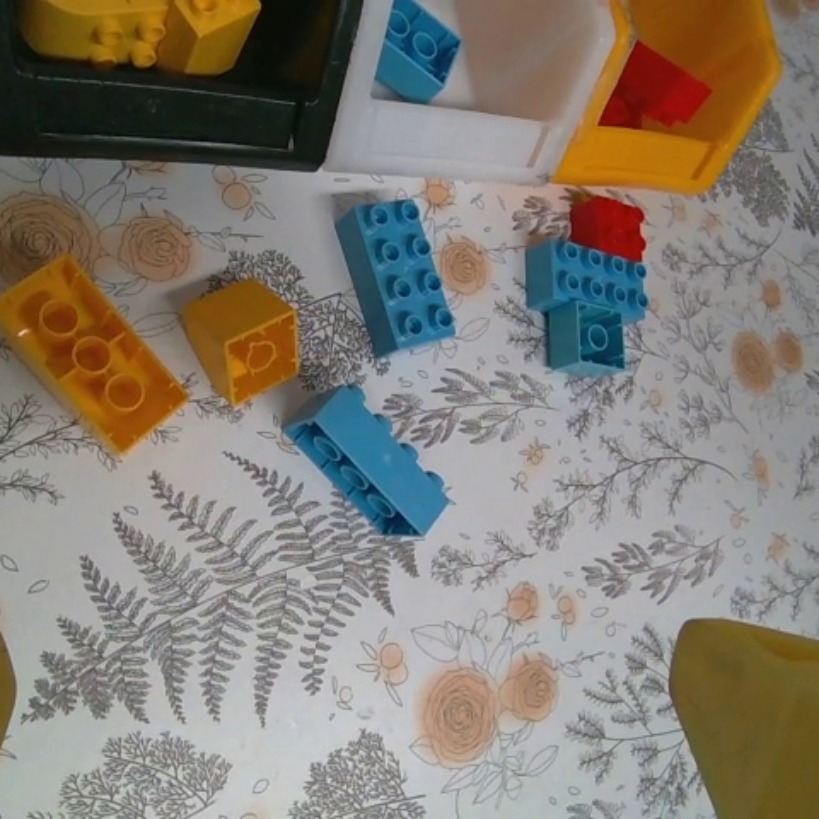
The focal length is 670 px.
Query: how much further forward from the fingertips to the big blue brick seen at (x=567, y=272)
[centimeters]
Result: 25.0 cm.
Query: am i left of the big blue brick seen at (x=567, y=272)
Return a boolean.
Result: True
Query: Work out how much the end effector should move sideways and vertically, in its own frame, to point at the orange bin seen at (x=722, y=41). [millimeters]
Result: Right 204 mm, then up 95 mm.
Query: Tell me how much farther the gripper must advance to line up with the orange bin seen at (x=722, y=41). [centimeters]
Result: 32.7 cm.
